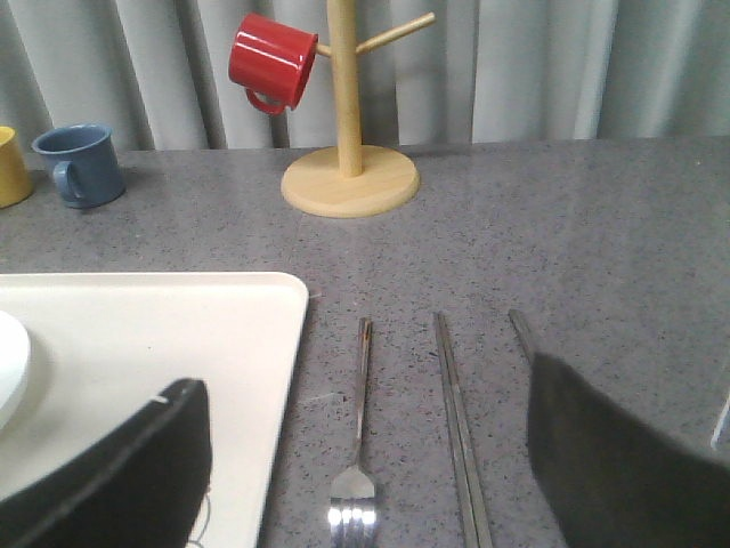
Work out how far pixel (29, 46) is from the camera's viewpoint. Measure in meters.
About 0.654m
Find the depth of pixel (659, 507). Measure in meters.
About 0.071m
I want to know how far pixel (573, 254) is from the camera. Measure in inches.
About 19.0in
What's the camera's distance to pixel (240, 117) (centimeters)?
About 69.6cm
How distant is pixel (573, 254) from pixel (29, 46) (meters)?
About 0.638m
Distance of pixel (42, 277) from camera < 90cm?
Yes
